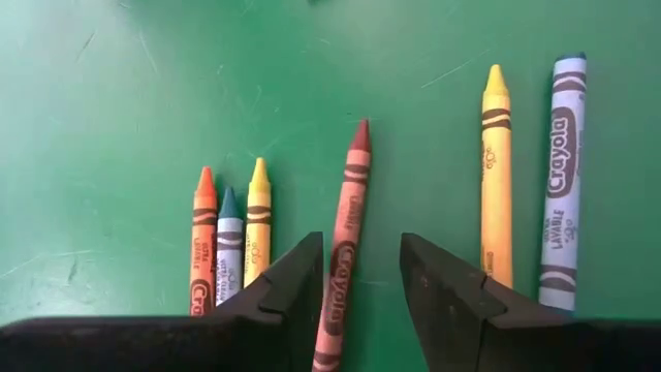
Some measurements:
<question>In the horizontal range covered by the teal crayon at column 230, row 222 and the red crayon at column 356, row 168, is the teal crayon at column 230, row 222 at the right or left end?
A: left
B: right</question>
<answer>A</answer>
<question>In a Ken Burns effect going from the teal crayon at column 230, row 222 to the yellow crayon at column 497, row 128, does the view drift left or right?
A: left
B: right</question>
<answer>B</answer>
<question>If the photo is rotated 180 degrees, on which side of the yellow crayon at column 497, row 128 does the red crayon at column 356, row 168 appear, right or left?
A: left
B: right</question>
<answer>B</answer>
